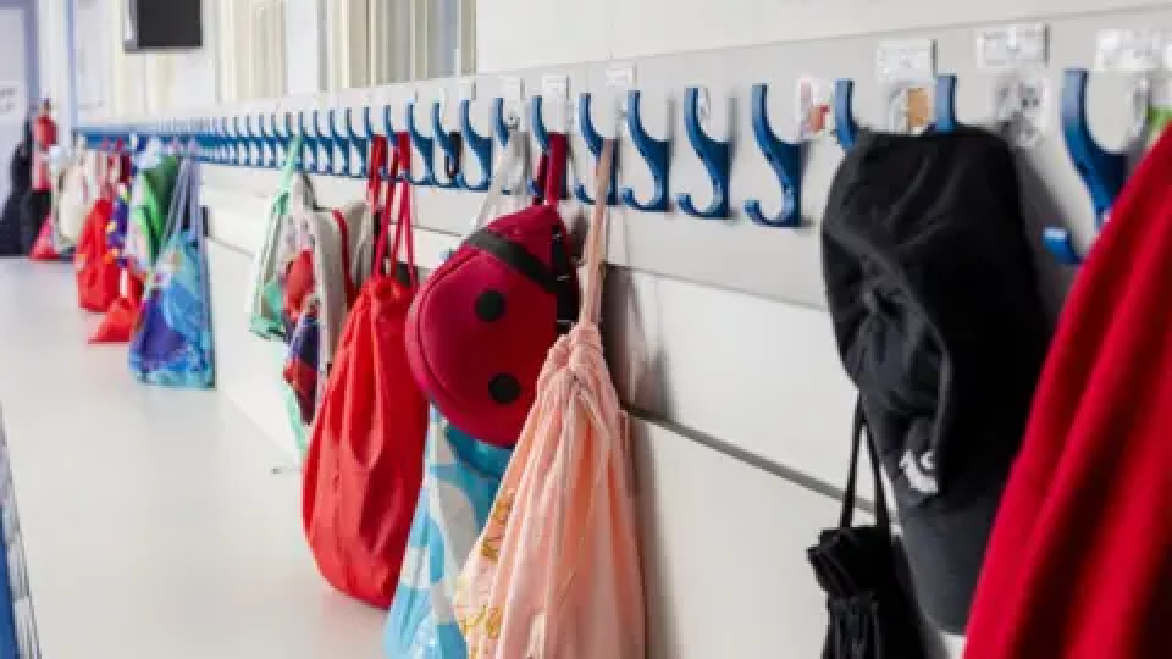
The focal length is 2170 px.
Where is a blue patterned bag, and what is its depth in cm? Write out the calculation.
Pixel: (177, 298)
Edge pixels: (169, 384), (191, 159)
Span in the image = √((191 − 169)² + (384 − 159)²) = 226 px
Physical span ≈ 47.4 cm
Depth = focal length × physical span / span in the image = 2170 × 47.4 / 226 = 455.1 cm
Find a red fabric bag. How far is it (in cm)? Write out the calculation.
Pixel: (367, 433)
Edge pixels: (352, 594), (401, 135)
Span in the image = √((401 − 352)² + (594 − 135)²) = 462 px
Physical span ≈ 60.2 cm
Depth = focal length × physical span / span in the image = 2170 × 60.2 / 462 = 282.8 cm
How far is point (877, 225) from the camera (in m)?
1.79
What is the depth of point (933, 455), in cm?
175.8
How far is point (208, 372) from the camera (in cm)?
452.7
